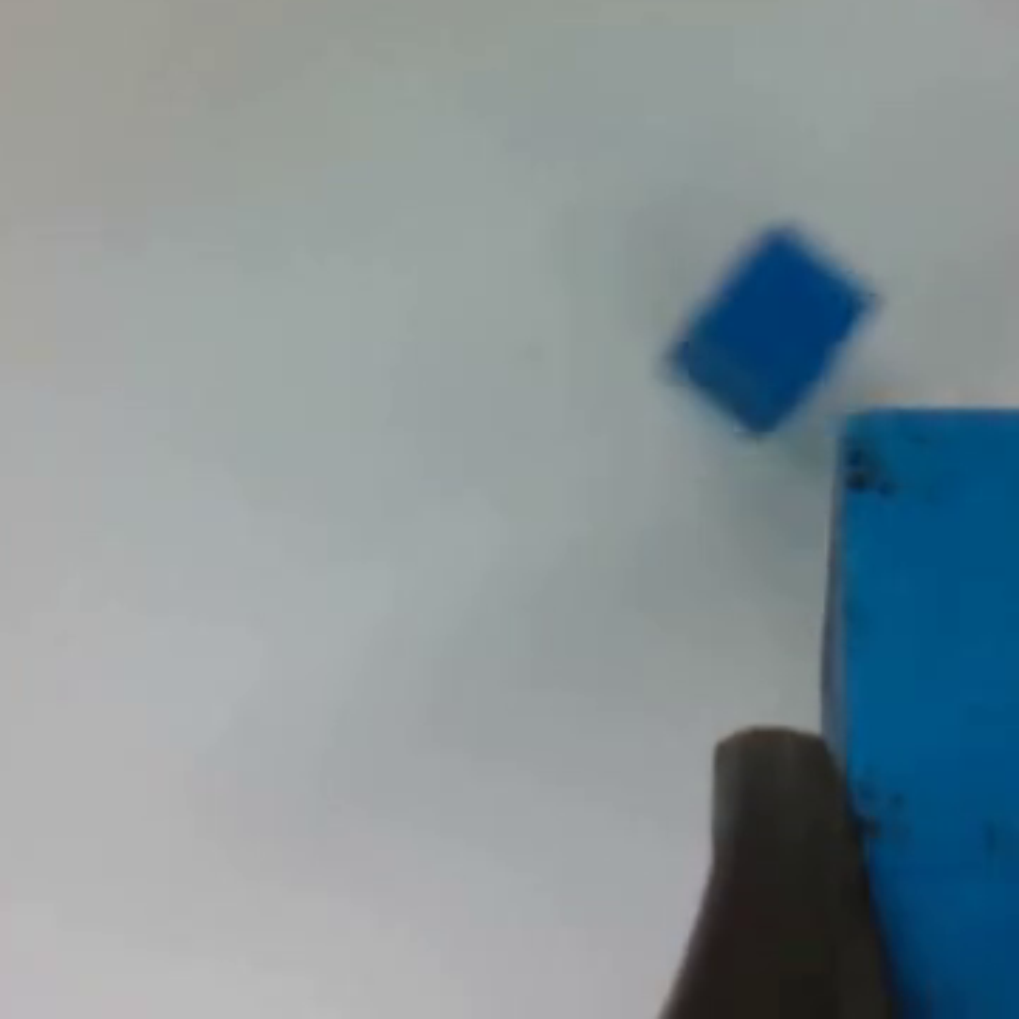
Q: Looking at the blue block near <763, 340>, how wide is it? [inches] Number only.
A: 1.4
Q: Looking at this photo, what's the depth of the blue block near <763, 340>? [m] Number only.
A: 0.342
